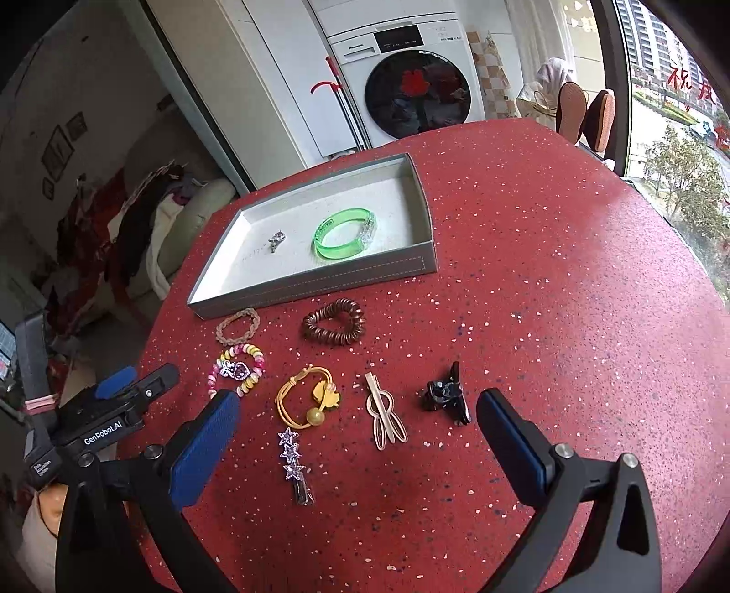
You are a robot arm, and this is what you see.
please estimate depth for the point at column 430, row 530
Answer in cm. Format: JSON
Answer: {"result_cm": 12.6}
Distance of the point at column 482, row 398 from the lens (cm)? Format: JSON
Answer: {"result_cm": 10.0}
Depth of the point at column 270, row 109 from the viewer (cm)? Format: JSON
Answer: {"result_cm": 83.6}
